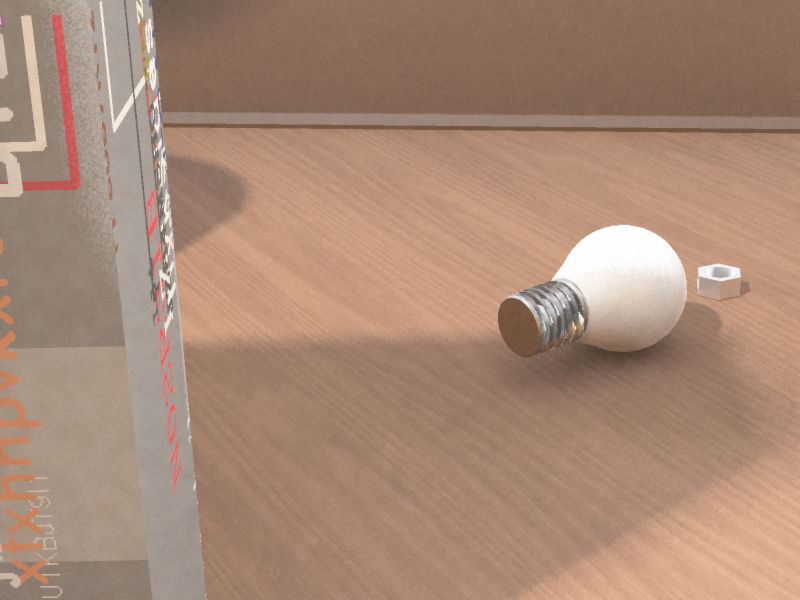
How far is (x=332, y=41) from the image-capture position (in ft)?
1.594

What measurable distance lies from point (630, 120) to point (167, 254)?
0.965 ft

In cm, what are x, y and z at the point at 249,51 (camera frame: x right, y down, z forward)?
(-4.6, -7.6, 49.3)

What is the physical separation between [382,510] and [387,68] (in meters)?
0.226

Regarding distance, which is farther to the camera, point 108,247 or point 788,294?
point 788,294

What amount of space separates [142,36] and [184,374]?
0.055 m

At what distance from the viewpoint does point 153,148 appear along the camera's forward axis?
0.223 meters

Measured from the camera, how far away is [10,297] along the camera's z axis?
19.8 centimetres

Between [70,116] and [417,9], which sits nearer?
[70,116]

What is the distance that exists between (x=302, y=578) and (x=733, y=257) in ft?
0.571

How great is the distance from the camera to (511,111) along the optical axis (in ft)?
1.658

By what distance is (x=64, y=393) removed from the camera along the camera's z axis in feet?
0.667

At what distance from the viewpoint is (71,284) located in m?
0.197

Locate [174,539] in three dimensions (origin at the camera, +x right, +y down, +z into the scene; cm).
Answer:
(-3.2, 3.4, 23.3)

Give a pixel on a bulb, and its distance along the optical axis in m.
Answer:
[601, 296], 0.339 m

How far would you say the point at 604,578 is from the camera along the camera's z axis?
273 mm

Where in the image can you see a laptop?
[481,65]

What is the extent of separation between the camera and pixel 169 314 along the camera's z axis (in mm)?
233

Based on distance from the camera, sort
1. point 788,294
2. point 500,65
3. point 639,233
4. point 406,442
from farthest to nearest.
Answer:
point 500,65, point 788,294, point 639,233, point 406,442
